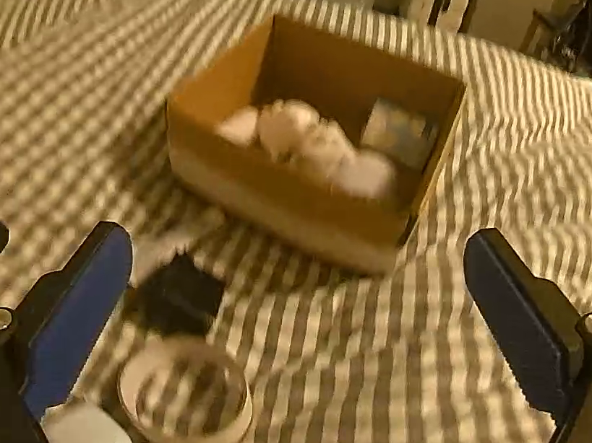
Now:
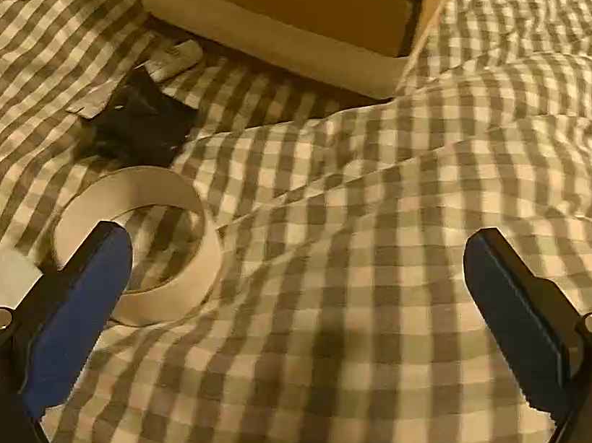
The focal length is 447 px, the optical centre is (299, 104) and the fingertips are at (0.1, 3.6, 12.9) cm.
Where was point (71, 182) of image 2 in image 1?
[124, 339]
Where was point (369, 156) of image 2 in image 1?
[367, 334]
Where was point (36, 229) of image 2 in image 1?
[96, 375]
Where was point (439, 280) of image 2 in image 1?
out of view
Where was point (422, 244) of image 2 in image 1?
[406, 414]
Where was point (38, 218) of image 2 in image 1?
[99, 368]
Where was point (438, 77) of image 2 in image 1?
[425, 251]
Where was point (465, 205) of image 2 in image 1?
[439, 385]
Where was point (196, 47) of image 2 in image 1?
[220, 215]
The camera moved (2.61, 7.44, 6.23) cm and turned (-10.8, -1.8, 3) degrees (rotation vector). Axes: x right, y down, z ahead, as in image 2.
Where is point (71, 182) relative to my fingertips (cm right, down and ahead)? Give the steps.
Same point in image 1: (124, 339)
Lens distortion: significant, but it mostly cancels in the depth
Without the rotation = (124, 339) rotated by (10.8, 1.8, -3) degrees = (162, 246)
Parallax in x = 162 - 71 = 91 px
Pixels from centre = 162 - 299 = -137 px
Depth = (focal length * move right - pixels from centre * move ahead) / parallax = (447 * 2.61 - (-137) * 6.23) / 91 = (1166.67 - (-853.51)) / 91 = 2020.18 / 91 = 22.2 cm
Right of the camera ~ -12.6 cm
Down from the camera ~ 4.3 cm
Offset = (right, down, depth) - fingertips = (-12.6, 4.3, 22.2) - (0.1, 3.6, 12.9) = (-12.7, 0.7, 9.3) cm
Between the fingers? no
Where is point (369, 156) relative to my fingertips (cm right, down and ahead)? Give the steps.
Same point in image 1: (367, 334)
Lens distortion: too large to triangulate
Depth by eye ~ 24.5 cm
Right of the camera = (x - centre x) * depth / focal length = (369 - 299) * 24.5 / 447 = 3.8 cm
Down from the camera = (y - centre y) * depth / focal length = (156 - 104) * 24.5 / 447 = 2.9 cm
Offset = (right, down, depth) - fingertips = (3.8, 2.9, 24.5) - (0.1, 3.6, 12.9) = (3.7, -0.7, 11.6) cm
Between the fingers? no
